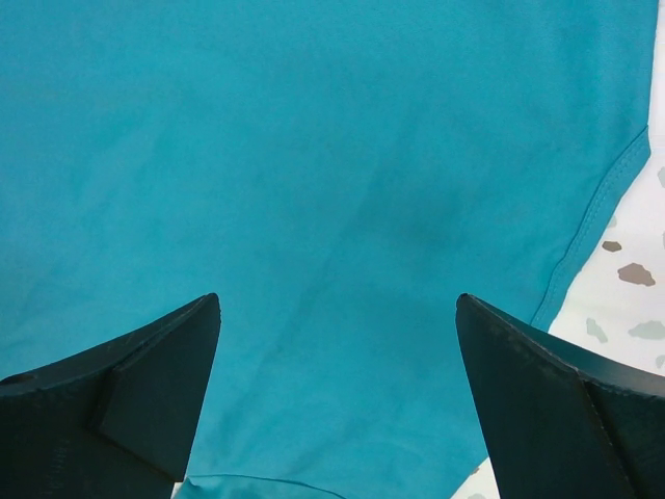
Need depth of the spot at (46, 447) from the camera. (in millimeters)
62 millimeters
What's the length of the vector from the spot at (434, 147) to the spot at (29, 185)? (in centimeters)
28.3 centimeters
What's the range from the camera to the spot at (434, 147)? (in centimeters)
24.0 centimeters
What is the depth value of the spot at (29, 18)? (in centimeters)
26.5 centimeters
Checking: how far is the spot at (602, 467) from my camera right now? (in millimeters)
68 millimeters
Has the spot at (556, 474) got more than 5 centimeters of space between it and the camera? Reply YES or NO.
YES
